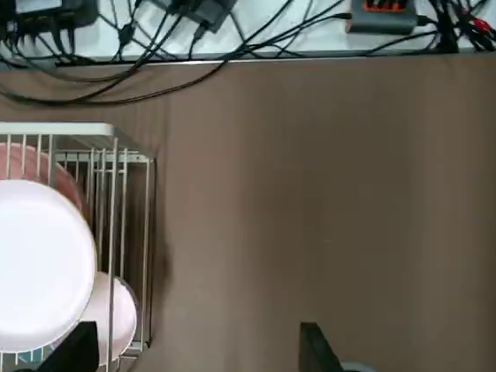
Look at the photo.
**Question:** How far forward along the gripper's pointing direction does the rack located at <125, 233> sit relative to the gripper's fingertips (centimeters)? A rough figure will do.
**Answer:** approximately 39 cm

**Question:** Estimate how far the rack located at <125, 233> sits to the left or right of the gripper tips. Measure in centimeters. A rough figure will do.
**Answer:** 15 cm to the left

